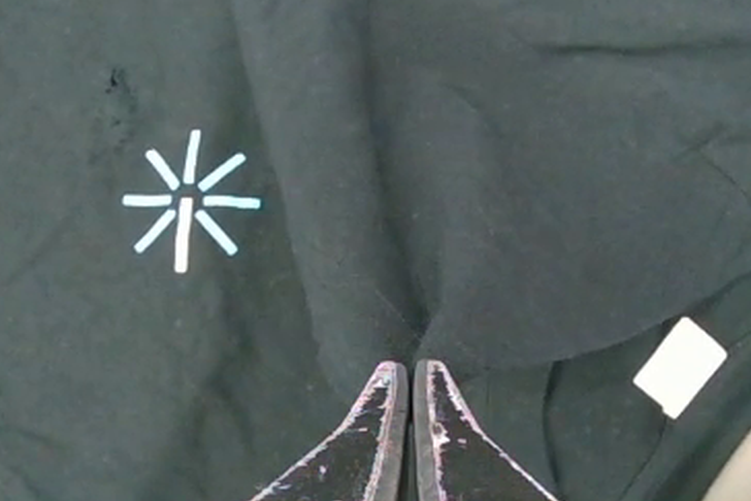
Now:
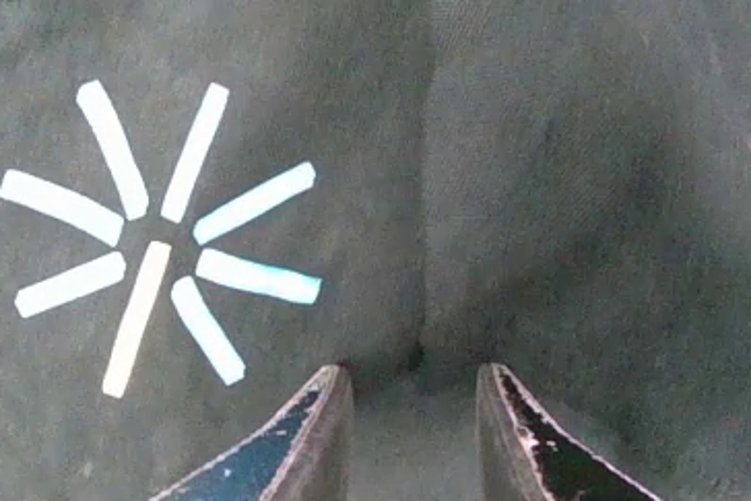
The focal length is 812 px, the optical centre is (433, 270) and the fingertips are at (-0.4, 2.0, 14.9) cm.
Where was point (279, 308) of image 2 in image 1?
[244, 212]
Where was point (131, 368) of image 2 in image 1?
[186, 256]
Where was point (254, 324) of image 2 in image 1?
[235, 222]
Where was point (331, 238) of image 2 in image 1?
[259, 180]
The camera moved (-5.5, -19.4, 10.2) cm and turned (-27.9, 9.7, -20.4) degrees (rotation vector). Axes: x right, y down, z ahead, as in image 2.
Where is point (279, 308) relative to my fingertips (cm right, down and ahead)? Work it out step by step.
In image 1: (244, 212)
Lens distortion: small
Corrected for the turn = (244, 212) rotated by (27.9, -9.7, 20.4) degrees = (161, -363)
Parallax in y = -363 - 308 = -671 px
Pixels from centre = -363 - 270 = -633 px
Depth = (focal length * move down - pixels from centre * move ahead) / parallax = (812 * (-19.4) - (-633) * 10.2) / (-671) = (-15752.8 - (-6456.6)) / (-671) = -9296.2 / (-671) = 13.9 cm
Right of the camera = (x - centre x) * depth / focal length = (279 - 433) * 13.9 / 812 = -2.6 cm
Down from the camera = (y - centre y) * depth / focal length = (308 - 270) * 13.9 / 812 = 0.7 cm
Offset = (right, down, depth) - fingertips = (-2.6, 0.7, 13.9) - (-0.4, 2.0, 14.9) = (-2.2, -1.3, -1.0) cm
Would the fingertips close on that exact spot? maybe
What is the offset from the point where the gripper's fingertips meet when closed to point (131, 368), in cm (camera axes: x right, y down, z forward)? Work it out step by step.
In image 1: (186, 256)
Lens distortion: small
Corrected for the turn = (186, 256) rotated by (27.9, -9.7, 20.4) degrees = (74, -334)
Parallax in y = -334 - 368 = -702 px
Pixels from centre = -334 - 270 = -604 px
Depth = (focal length * move down - pixels from centre * move ahead) / parallax = (812 * (-19.4) - (-604) * 10.2) / (-702) = (-15752.8 - (-6160.8)) / (-702) = -9592 / (-702) = 13.7 cm
Right of the camera = (x - centre x) * depth / focal length = (131 - 433) * 13.7 / 812 = -5.1 cm
Down from the camera = (y - centre y) * depth / focal length = (368 - 270) * 13.7 / 812 = 1.7 cm
Offset = (right, down, depth) - fingertips = (-5.1, 1.7, 13.7) - (-0.4, 2.0, 14.9) = (-4.7, -0.3, -1.2) cm
Would the fingertips close on that exact spot? maybe
